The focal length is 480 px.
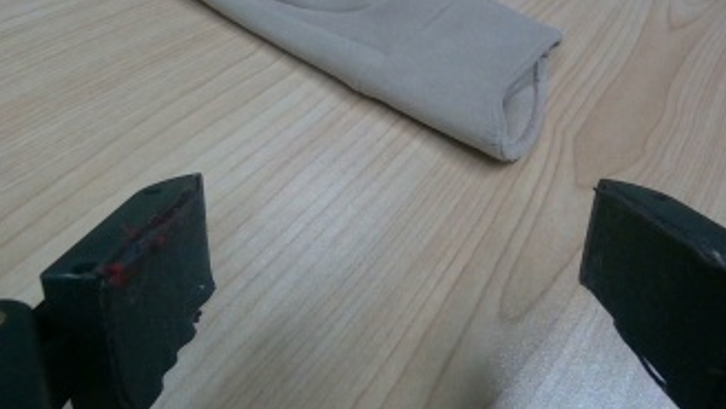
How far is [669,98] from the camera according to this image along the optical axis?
19.3cm

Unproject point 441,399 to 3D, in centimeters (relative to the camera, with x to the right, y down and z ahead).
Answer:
(1.8, 4.5, 11.3)

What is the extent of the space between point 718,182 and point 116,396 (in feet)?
0.620

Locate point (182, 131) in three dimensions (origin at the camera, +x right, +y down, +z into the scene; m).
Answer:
(-0.060, -0.024, 0.157)

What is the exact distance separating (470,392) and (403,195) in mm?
60

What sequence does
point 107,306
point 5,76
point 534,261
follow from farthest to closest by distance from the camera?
point 5,76
point 534,261
point 107,306

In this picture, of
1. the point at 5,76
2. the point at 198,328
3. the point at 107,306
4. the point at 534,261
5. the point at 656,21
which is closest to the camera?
the point at 107,306

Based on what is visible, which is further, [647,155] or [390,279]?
[647,155]

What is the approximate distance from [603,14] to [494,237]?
155 millimetres

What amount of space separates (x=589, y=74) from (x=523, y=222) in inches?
3.58

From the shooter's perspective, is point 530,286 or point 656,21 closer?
point 530,286

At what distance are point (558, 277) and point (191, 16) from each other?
173 millimetres

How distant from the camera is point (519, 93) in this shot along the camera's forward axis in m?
0.187

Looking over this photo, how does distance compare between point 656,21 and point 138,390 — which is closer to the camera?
point 138,390

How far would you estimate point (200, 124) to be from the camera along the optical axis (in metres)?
0.160

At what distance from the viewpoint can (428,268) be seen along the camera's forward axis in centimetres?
13.5

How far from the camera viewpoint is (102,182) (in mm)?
141

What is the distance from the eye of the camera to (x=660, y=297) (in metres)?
0.078

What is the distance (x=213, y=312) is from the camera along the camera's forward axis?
0.395 feet

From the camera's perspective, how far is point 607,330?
128mm

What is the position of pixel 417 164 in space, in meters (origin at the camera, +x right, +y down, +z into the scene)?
(0.018, -0.013, 0.159)

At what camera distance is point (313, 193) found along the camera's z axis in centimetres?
14.7

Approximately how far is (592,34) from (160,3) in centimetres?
19.3
